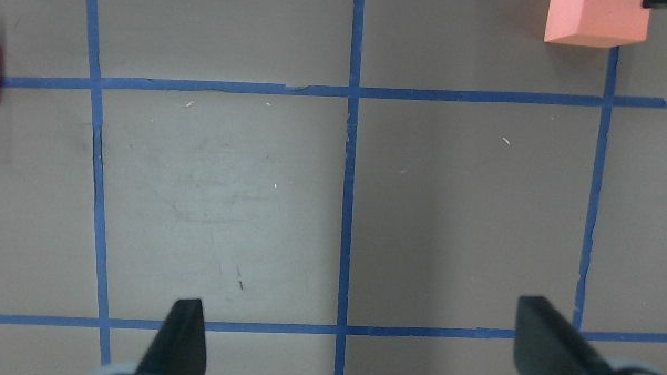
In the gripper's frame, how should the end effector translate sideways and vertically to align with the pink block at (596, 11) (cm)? Go 20.2 cm to the right and 11.9 cm up.
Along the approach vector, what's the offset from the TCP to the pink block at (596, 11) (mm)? 290 mm in the pointing direction.
